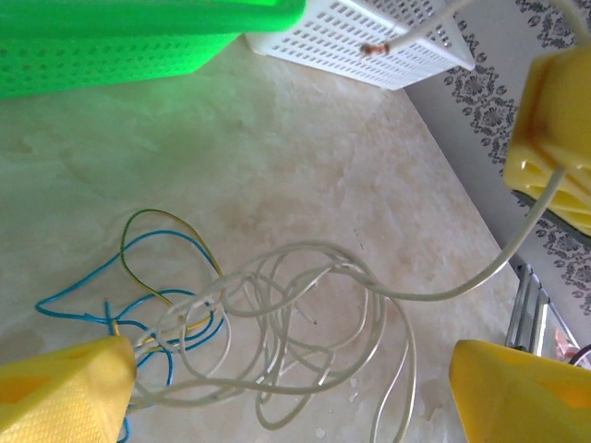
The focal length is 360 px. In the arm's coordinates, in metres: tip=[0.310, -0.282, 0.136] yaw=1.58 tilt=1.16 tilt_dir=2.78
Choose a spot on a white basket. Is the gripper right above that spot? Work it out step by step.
White basket: at (327, 39)
Spot straight below the gripper: (131, 400)
Error right in the picture ≈ 0.081 m
Error up in the picture ≈ 0.301 m
Picture right, in the arm's axes = (cos(yaw), sin(yaw)) = (cos(1.58), sin(1.58)) = (-0.009, 1.000)
Picture up, in the arm's axes = (-sin(yaw), cos(yaw)) = (-1.000, -0.009)
Move = error right × picture right + error up × picture up = 0.081 × (-0.009, 1.000) + 0.301 × (-1.000, -0.009) = (-0.302, 0.078) m
Target = tip + move = (0.310, -0.282) + (-0.302, 0.078) = (0.008, -0.204) m
Distance to move = √((-0.302)² + 0.078²) = 0.312 m
Lined up (within 0.02 m)? 0.312 ≥ 0.02, so no
